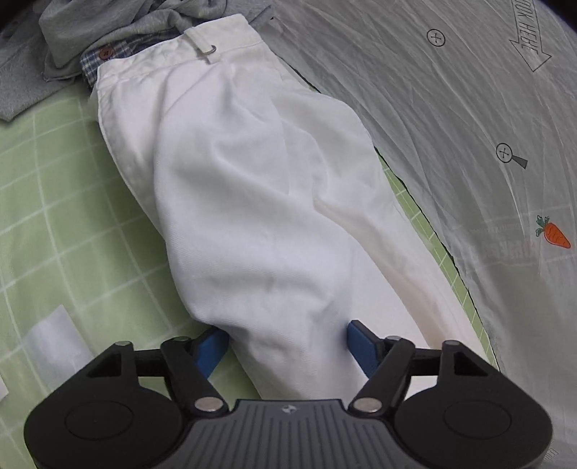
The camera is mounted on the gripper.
Out of the surface at (519, 221) and the surface at (299, 65), which is closer in? Tell me briefly. That's the surface at (519, 221).
What's the camera depth reading for the surface at (462, 161)? Roughly is fine. Tell me briefly. Estimated at 0.31 m.
What is the direct line distance between the surface at (519, 221) and the surface at (457, 119)? Roughly is fine. Tell me briefly. They're about 0.17 m apart.
Looking at this photo, is the surface at (105, 361) farther from the camera than the surface at (386, 56)? Yes or no? no
the surface at (457, 119) further than 0.44 m from cam
Yes or no? no
